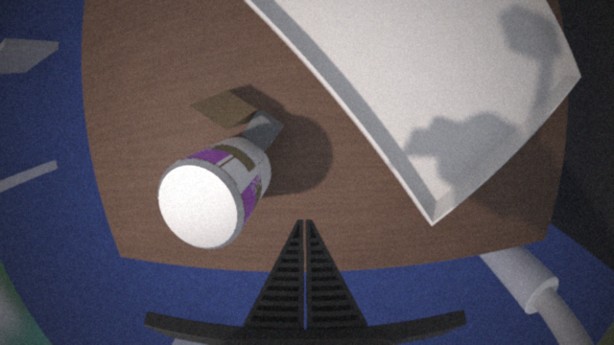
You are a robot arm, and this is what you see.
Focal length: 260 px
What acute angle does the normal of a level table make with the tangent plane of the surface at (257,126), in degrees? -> 90 degrees
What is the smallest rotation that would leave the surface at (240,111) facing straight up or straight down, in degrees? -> 77 degrees
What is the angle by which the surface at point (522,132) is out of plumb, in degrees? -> 1 degree
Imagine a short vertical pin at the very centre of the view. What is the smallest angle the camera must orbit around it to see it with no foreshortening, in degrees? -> 74 degrees
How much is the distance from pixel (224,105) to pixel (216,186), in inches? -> 4 inches
